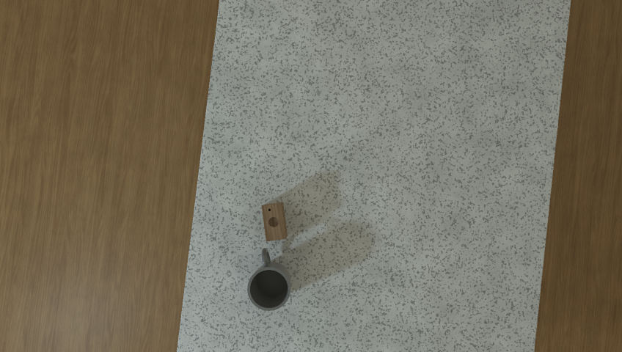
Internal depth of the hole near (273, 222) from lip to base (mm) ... 7
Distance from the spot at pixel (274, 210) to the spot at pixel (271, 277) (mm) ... 149
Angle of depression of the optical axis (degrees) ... 89
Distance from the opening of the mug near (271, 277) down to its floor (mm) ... 89
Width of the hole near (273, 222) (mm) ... 19
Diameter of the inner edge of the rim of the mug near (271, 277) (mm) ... 70
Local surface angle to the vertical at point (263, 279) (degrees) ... 90
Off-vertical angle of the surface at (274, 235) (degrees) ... 90
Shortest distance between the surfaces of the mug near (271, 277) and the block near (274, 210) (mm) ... 14
